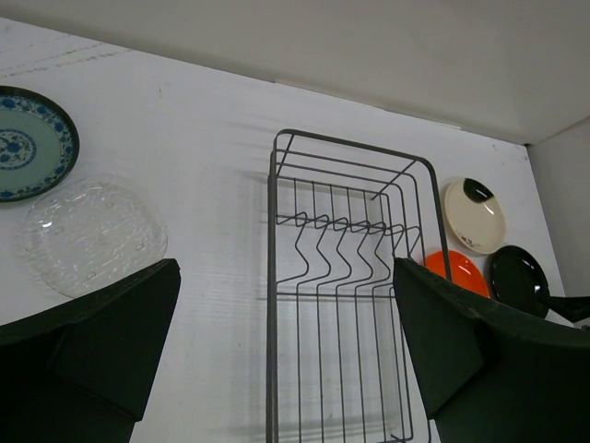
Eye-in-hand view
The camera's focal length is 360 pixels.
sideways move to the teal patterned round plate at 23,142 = left 0.323 meters
